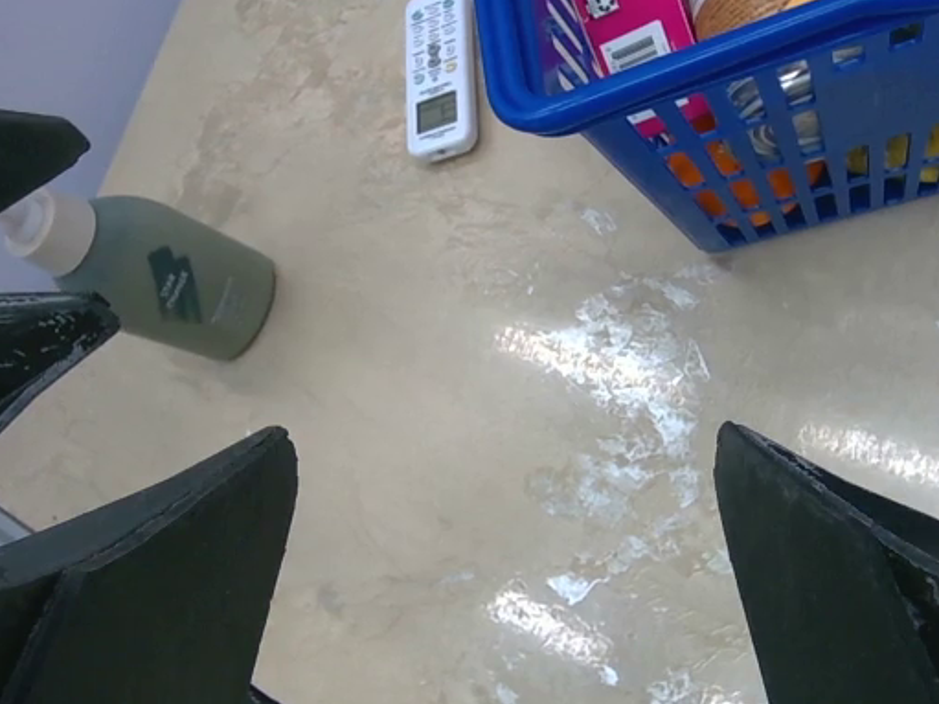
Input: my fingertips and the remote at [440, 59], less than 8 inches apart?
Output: No
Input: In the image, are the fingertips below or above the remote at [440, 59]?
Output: Below
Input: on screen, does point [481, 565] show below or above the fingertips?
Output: Below
